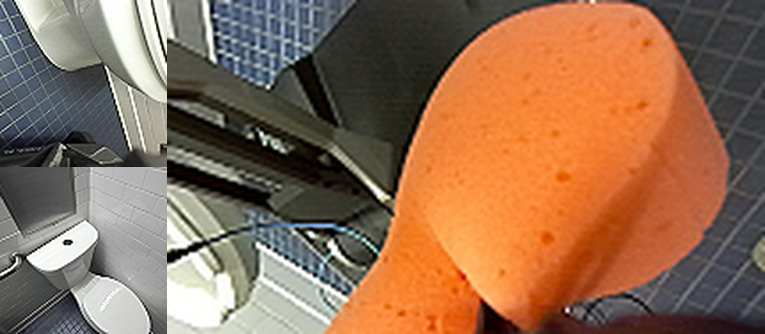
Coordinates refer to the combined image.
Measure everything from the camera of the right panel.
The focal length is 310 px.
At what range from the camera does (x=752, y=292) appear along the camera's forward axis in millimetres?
593

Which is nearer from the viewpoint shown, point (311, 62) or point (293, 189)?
point (293, 189)

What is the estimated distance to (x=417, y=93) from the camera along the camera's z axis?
422 millimetres

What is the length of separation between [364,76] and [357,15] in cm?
9.4

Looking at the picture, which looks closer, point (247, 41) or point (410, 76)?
point (410, 76)

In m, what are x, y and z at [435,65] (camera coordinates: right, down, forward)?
(-0.028, -0.132, 0.393)

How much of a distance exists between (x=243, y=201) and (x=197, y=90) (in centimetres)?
14.0

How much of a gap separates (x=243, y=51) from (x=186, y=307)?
2.424 ft

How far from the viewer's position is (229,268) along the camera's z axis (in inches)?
24.39

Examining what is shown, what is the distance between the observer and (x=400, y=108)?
0.487m

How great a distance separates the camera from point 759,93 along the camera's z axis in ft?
1.591

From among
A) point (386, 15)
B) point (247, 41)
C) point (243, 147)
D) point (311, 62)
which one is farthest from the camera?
point (247, 41)

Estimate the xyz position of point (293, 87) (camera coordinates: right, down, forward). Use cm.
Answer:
(-29.1, -14.7, 54.9)

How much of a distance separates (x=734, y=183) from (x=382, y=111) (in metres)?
0.619

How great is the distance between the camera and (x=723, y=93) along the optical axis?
50.1 centimetres

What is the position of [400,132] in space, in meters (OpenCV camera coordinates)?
(-0.092, -0.059, 0.498)

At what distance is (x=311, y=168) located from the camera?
339 millimetres

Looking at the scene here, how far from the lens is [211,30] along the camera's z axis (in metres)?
0.979

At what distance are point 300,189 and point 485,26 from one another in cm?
27.7

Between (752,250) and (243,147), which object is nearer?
(243,147)

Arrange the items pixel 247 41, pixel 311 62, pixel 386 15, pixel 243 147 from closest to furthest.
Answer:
pixel 243 147, pixel 386 15, pixel 311 62, pixel 247 41

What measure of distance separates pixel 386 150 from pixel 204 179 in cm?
19.8

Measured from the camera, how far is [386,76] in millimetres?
489
